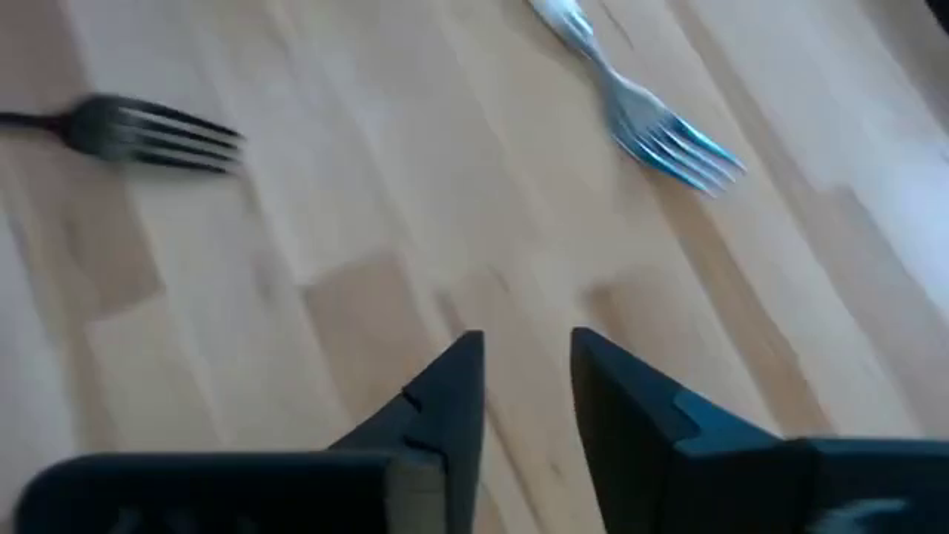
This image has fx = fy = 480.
1. Estimate the vertical offset, in the gripper frame, from the end-effector axis to the black fork @ (120,128). Roughly is fine. Say it as you would aloud.
four centimetres up
2. Estimate the vertical offset, in the gripper frame, from the end-effector axis to the silver fork @ (660,140). Roughly is fine. Say it as you would aloud.
four centimetres up
3. Approach-axis distance from fingertips to the black fork @ (120,128), please. Roughly is fine. Say it as you would aloud.
nine centimetres
4. Must the jaws be moved left so they line up with the black fork @ (120,128)?
yes
